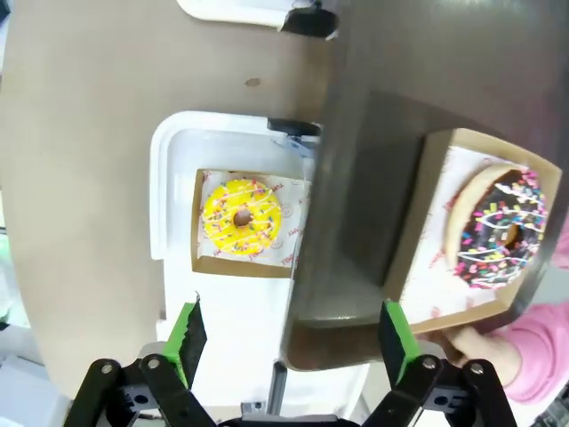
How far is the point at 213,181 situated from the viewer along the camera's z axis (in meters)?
0.356

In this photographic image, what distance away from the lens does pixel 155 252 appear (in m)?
0.369

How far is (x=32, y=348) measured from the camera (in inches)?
58.34

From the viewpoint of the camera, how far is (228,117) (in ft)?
1.082

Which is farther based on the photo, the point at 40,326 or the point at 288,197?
the point at 40,326

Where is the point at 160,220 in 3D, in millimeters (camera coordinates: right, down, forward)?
(-147, -2, 361)

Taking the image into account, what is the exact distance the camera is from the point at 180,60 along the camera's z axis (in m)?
0.322

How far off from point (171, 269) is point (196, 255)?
1.63 inches

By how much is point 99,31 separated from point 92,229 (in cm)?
25.3

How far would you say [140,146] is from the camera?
349 millimetres

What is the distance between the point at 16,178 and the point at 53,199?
72 millimetres

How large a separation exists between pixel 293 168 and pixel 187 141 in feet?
0.417

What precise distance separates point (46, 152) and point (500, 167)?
474mm

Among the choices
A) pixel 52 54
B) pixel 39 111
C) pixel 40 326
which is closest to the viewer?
pixel 52 54

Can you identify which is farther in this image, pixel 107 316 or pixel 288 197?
pixel 107 316

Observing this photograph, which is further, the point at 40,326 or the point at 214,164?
the point at 40,326

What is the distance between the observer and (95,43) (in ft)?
0.962

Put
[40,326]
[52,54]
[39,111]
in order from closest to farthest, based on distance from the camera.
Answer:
[52,54], [39,111], [40,326]

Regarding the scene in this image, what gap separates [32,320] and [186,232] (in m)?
0.342

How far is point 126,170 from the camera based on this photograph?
1.168 ft

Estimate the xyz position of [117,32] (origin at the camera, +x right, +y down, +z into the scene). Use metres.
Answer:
(-0.196, -0.222, 0.295)

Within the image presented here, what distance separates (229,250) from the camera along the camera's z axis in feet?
1.231

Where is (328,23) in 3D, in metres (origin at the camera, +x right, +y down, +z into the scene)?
(0.045, -0.204, 0.286)
